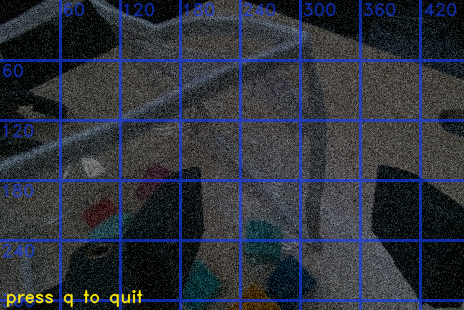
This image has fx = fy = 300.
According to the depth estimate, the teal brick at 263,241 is 26.2 cm from the camera.
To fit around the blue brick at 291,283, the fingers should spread 3.5 cm.
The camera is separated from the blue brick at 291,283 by 23.8 cm.
